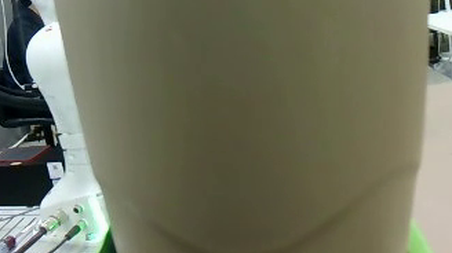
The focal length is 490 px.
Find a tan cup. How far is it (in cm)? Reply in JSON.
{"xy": [248, 79], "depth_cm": 6.6}
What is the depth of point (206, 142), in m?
0.069
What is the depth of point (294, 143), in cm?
6.9
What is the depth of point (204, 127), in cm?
6.9
